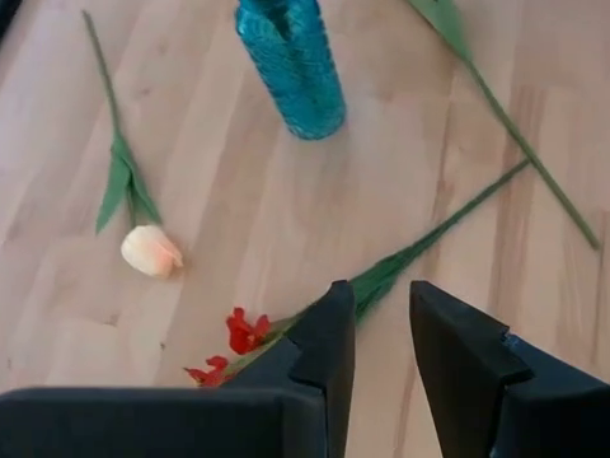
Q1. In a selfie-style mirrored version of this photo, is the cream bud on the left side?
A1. no

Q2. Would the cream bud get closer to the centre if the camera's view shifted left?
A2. yes

